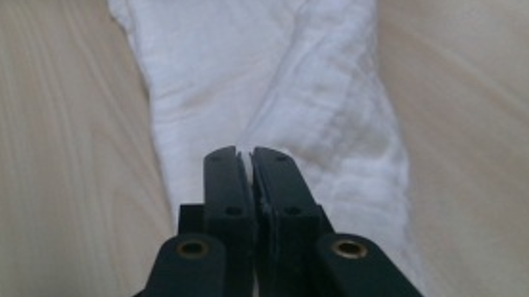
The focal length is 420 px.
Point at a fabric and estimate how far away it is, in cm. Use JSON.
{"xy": [244, 2], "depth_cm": 23.1}
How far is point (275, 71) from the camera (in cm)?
19.7
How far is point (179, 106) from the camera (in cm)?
19.5
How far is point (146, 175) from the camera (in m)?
0.179
